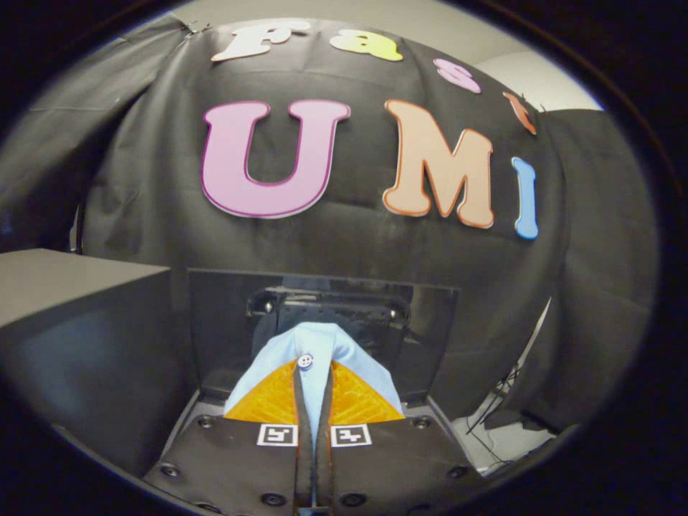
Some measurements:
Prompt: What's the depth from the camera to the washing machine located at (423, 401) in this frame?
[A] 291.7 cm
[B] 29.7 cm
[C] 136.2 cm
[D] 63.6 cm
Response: [B]

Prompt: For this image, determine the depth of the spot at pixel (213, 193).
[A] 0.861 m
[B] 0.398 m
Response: [B]

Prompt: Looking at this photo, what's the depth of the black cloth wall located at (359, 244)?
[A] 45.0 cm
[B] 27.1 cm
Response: [A]

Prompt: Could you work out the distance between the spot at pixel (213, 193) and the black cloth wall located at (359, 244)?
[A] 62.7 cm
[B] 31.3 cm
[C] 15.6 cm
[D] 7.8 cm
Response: [B]

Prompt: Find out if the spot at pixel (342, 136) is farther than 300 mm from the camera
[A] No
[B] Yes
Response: [B]

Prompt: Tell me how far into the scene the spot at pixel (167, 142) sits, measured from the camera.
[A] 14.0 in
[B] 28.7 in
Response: [A]

